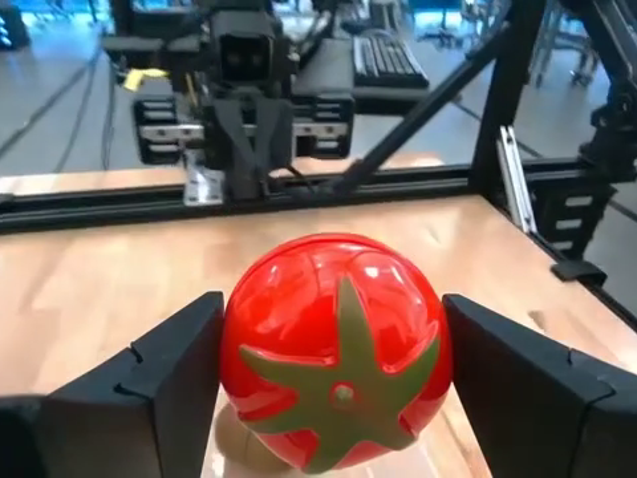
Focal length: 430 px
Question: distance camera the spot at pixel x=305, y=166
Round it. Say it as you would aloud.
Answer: Seventy centimetres.

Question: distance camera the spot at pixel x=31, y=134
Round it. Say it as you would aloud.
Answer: Three hundred thirteen centimetres.

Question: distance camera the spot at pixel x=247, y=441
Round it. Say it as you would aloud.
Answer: Twenty-eight centimetres.

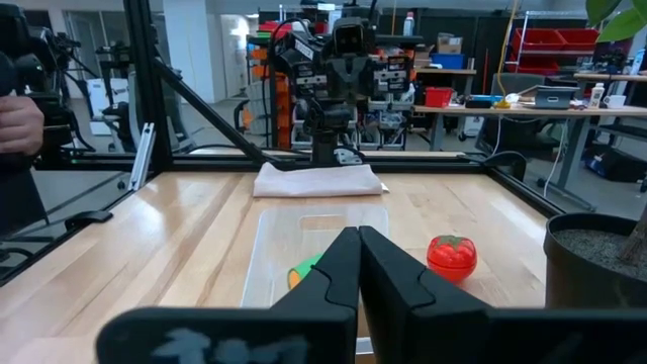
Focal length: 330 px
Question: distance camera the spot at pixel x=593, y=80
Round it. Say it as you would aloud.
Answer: Two hundred eighty-six centimetres.

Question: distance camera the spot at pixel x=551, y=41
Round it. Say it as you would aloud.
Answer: Three hundred forty-eight centimetres.

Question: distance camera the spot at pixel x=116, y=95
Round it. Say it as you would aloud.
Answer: Three hundred fifty-five centimetres.

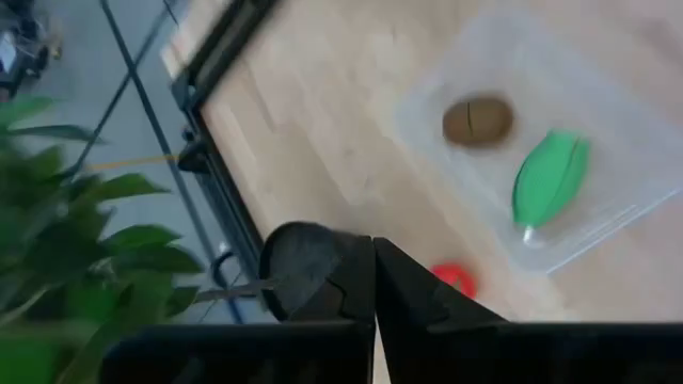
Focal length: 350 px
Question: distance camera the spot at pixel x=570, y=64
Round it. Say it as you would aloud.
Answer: Thirty-two centimetres.

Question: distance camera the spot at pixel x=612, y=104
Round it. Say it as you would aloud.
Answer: Thirty centimetres.

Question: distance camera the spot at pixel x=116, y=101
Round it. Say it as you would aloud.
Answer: Two hundred sixty-three centimetres.

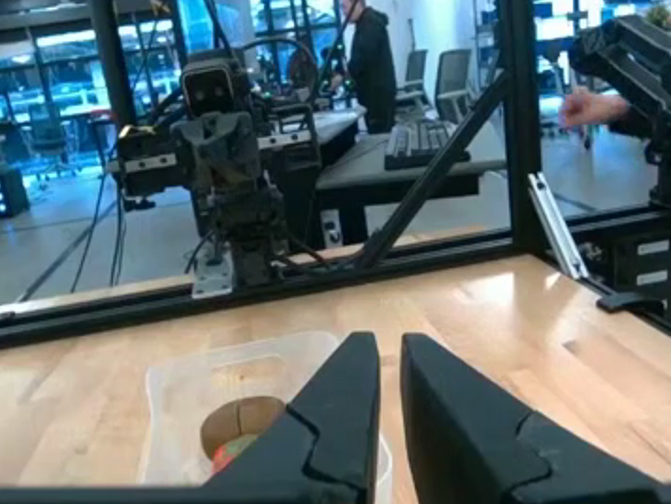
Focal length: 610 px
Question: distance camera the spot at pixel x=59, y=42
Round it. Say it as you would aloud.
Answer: Four hundred eighty-three centimetres.

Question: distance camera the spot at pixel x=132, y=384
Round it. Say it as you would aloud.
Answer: Sixty centimetres.

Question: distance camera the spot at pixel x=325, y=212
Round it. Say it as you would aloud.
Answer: One hundred eighteen centimetres.

